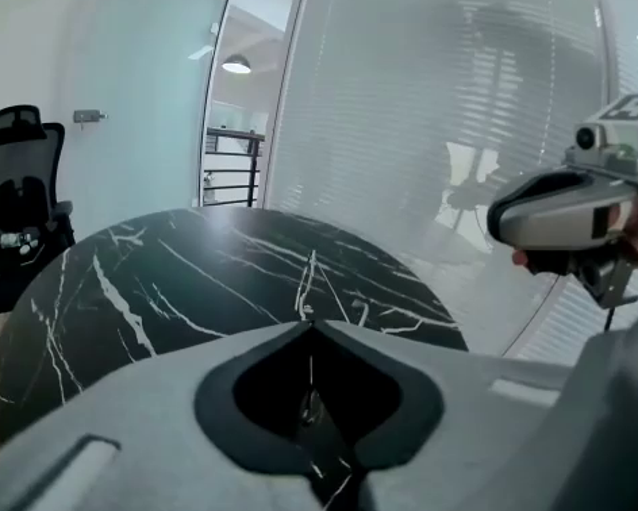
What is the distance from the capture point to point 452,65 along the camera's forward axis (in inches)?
13.94

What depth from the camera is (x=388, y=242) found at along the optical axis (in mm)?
634

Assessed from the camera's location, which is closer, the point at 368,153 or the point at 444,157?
the point at 444,157

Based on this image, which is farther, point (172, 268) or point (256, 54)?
point (256, 54)

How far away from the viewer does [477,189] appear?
44.0 cm

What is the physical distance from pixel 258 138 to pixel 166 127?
1.079m

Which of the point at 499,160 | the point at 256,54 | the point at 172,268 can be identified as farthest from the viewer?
the point at 256,54

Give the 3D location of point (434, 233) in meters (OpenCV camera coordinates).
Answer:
(0.331, -0.057, 0.541)

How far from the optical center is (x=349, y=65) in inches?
20.15

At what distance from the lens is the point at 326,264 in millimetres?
468

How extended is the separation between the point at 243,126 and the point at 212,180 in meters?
0.915

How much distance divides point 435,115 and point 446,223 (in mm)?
303

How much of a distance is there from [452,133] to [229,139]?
6.815ft

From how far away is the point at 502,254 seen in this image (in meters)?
0.446

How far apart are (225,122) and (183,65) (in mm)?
1374

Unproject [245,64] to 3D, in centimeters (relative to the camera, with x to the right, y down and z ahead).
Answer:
(-88.7, -226.1, 172.4)

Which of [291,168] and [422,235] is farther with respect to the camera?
[291,168]

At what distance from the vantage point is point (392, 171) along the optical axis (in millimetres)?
560

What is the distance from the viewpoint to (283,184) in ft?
2.762

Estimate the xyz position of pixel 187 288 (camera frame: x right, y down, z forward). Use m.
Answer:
(-0.217, 0.060, 0.306)

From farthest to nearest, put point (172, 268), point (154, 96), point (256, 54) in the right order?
point (256, 54)
point (154, 96)
point (172, 268)

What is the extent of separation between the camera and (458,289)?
0.536m

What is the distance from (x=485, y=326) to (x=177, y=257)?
808 millimetres
